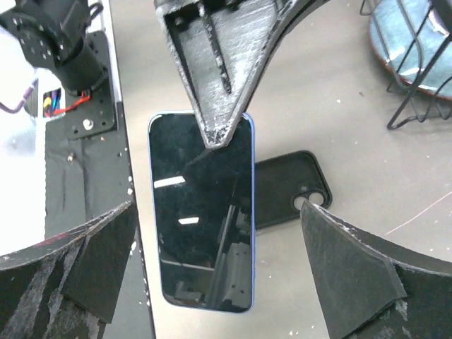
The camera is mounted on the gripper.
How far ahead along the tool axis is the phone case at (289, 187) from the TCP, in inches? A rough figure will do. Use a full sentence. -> Counting only the direction the gripper points, the phone case at (289, 187) is ahead of the jaw tips by 4 in.
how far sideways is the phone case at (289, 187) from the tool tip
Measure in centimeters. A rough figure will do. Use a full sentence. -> The off-center distance of the phone case at (289, 187) from the gripper centerline is 8 cm to the right.
